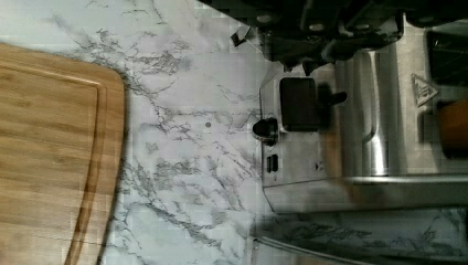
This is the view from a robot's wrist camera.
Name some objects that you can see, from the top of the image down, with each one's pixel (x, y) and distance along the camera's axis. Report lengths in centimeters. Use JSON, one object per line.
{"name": "wooden cutting board", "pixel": [62, 119], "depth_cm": 32.1}
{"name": "silver toaster", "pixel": [361, 133], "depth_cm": 21.8}

